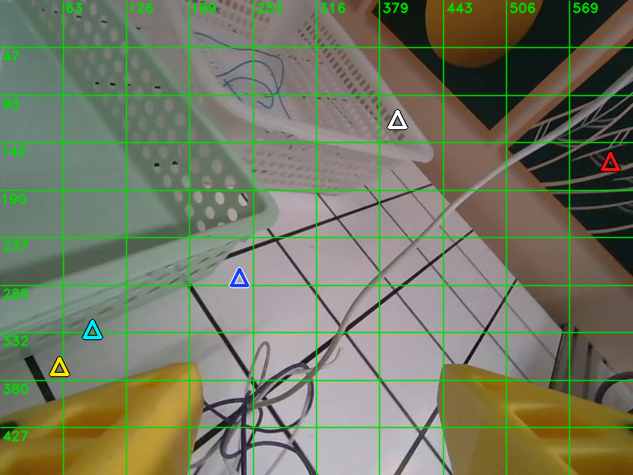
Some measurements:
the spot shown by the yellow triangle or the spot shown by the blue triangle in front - The spot shown by the yellow triangle.
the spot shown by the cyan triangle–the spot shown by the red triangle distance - 66 centimetres.
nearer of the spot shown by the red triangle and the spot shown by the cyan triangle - The spot shown by the cyan triangle.
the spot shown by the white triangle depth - 43 centimetres.
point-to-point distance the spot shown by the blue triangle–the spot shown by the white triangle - 26 centimetres.
